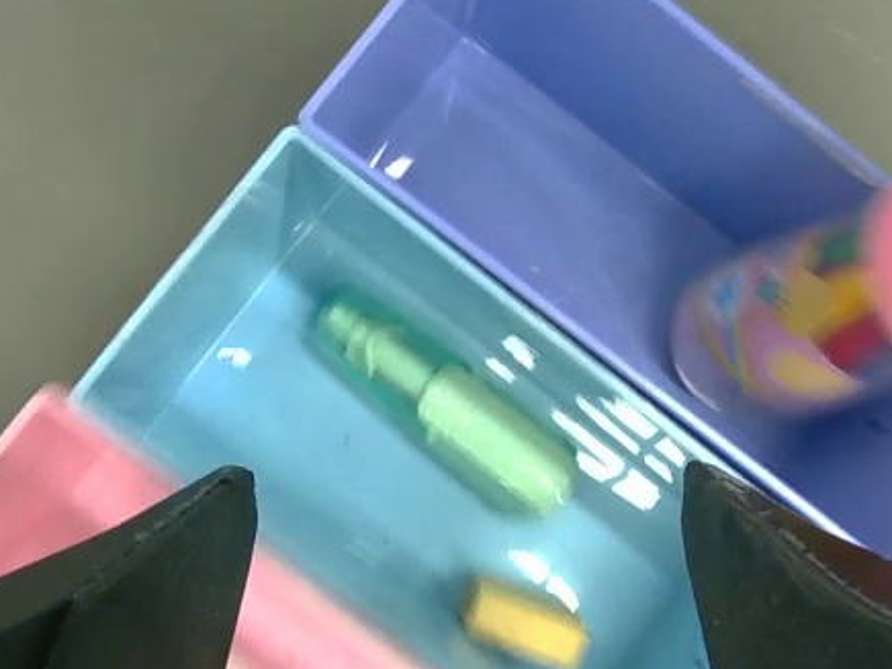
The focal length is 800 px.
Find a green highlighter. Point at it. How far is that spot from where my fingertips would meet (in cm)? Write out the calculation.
Where the fingertips would meet: pixel (463, 485), depth ≈ 14.9 cm
Green highlighter: pixel (518, 463), depth ≈ 23.2 cm
Forward = object depth − fingertip depth = 23.2 − 14.9 = 8.3 cm
Right of the fingertips ≈ 1.6 cm
Down from the fingertips ≈ 0.4 cm
Distance = √(forward² + right² + down²) = √(8.3² + 1.6² + 0.4²) = 8.5 cm
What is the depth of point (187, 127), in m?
0.240
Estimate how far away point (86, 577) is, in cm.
9.2
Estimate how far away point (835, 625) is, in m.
0.085
